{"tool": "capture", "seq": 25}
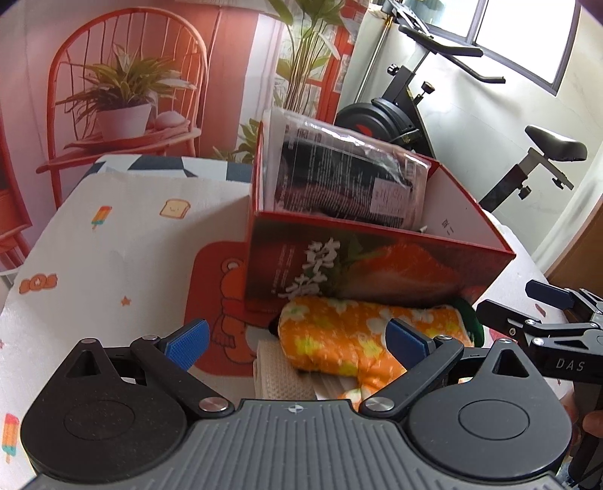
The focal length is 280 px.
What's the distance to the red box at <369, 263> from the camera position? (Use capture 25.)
About 24.9 centimetres
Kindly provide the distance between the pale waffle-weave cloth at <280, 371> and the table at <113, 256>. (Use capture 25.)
About 24.9 centimetres
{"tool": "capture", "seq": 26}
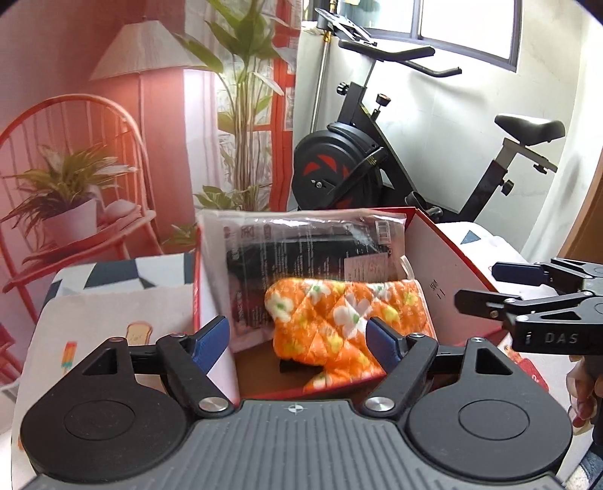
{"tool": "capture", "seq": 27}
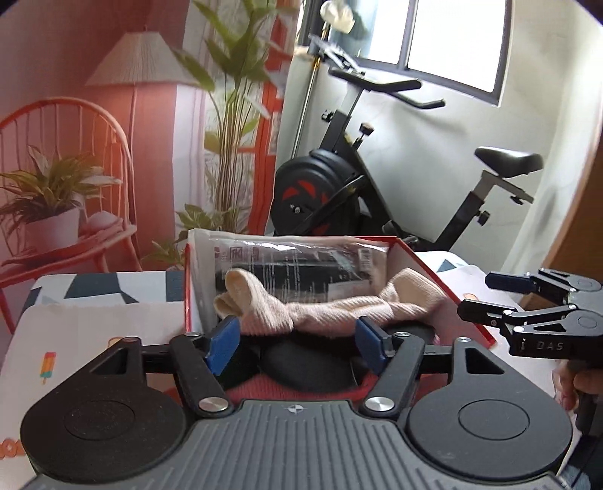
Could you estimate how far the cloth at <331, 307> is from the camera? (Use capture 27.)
About 29.0 centimetres
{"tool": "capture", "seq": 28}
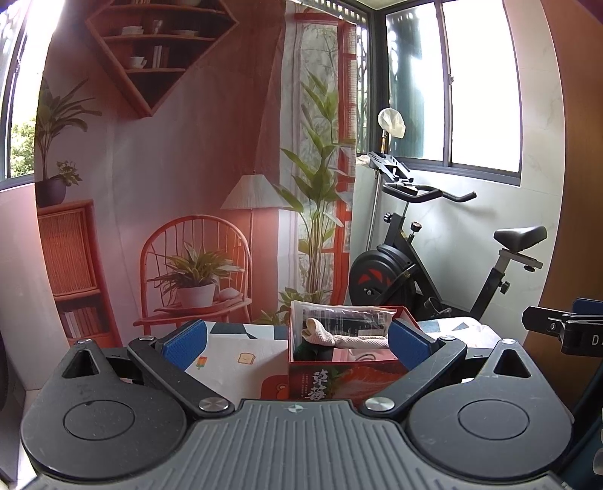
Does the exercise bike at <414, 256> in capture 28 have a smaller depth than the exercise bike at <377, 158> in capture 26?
No
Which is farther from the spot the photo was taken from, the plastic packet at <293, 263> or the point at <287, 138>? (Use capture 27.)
The point at <287, 138>
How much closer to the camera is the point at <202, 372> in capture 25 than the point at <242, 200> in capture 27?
66.4 centimetres
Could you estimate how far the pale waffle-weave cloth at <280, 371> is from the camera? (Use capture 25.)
About 21.7 centimetres
